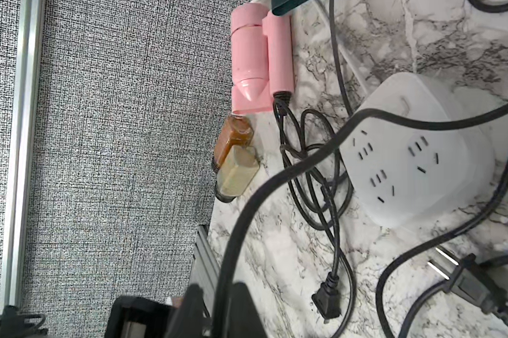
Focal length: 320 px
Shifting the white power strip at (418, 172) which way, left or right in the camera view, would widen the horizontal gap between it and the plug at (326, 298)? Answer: right
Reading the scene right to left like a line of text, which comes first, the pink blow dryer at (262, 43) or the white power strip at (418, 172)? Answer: the white power strip
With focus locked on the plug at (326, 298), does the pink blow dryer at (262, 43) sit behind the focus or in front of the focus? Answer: behind the focus
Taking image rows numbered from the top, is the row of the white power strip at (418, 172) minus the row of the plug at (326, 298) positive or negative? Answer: negative
